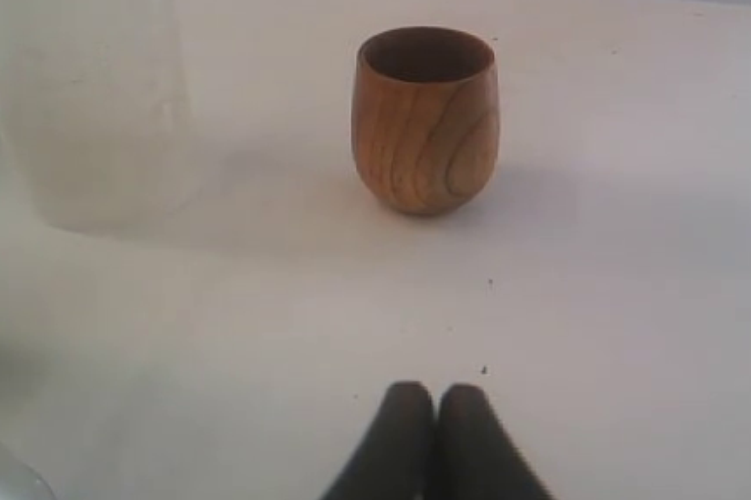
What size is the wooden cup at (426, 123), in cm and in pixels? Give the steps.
Actual size ≈ 9.6 cm
Edge pixels: (426, 27), (426, 215)
Size in pixels = 215 − 27 = 188 px
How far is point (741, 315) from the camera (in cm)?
38.4
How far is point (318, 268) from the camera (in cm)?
40.8
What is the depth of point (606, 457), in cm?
31.8
